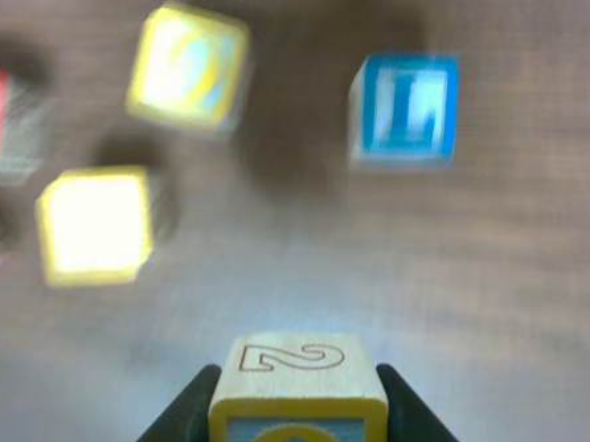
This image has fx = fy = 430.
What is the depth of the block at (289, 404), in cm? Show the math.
True size: about 3.0 cm
Edges: (210, 404), (386, 404)
Size in the image = 386 - 210 = 176 px
Distance = focal length * true size / size in the image = 430 * 3.0 / 176 = 7.3 cm
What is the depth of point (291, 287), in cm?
17.5
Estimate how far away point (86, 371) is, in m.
0.179
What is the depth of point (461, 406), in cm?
18.2
